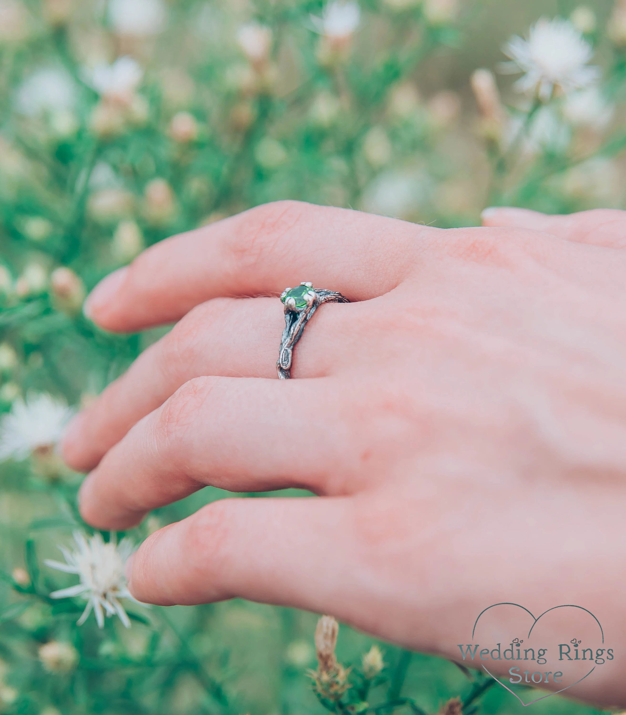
Looking at the white flower at (551, 59) and the silver ring at (300, 319), the one further back is the white flower.
distance from the silver ring at (300, 319) to the surface at (335, 594) is roughly 52 millimeters
The distance between the camera and the surface at (481, 298) comes out to 146 millimeters.
The additional distance from the camera to the surface at (306, 246), beyond the surface at (481, 326), is 22 millimeters.
